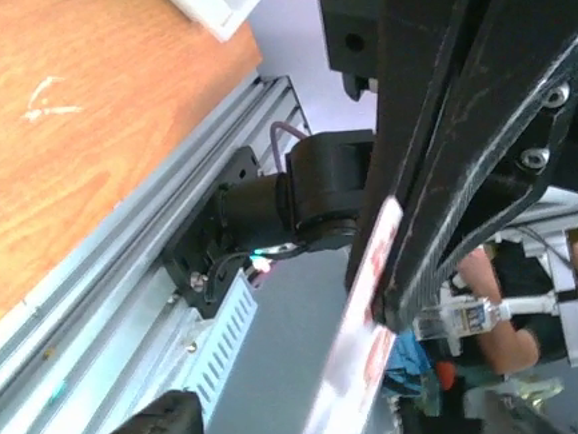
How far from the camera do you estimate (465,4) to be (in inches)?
4.28

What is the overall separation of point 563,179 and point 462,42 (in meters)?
0.06

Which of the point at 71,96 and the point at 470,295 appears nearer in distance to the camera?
the point at 71,96

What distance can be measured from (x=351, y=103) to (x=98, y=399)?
21.01 inches

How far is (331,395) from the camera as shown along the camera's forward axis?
0.299 feet

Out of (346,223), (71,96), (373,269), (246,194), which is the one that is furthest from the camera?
(246,194)

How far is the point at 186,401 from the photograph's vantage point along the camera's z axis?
94mm

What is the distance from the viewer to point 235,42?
23.42 inches

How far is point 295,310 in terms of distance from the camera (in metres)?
0.58

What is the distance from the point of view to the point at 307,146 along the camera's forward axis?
0.41 metres

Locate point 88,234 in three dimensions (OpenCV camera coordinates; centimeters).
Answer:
(-12.5, 1.1, 33.9)

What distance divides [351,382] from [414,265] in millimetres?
25

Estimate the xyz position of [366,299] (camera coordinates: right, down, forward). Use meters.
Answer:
(0.015, 0.016, 0.098)

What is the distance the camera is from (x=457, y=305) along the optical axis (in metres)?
1.02

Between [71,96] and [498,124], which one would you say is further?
[71,96]

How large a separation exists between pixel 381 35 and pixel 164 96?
0.35 m

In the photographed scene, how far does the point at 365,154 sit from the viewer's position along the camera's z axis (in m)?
0.40

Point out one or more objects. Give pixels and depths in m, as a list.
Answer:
- credit card (361, 358): 0.095 m
